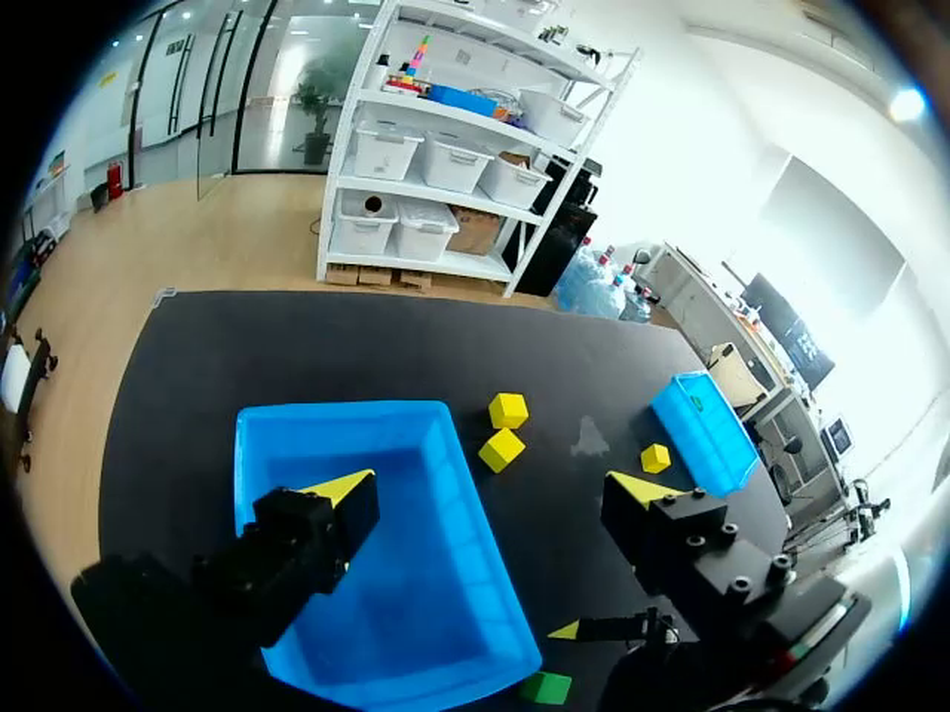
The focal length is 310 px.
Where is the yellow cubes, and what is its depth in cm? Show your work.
Pixel: (499, 448)
Endpoints: (487, 463), (515, 435)
Span in the image = √((515 − 487)² + (463 − 435)²) = 40 px
Physical span ≈ 4.1 cm
Distance = focal length × physical span ÷ span in the image = 310 × 4.1 ÷ 40 = 31.8 cm
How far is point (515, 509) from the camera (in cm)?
28.6
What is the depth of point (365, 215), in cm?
124.6
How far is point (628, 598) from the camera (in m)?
0.25
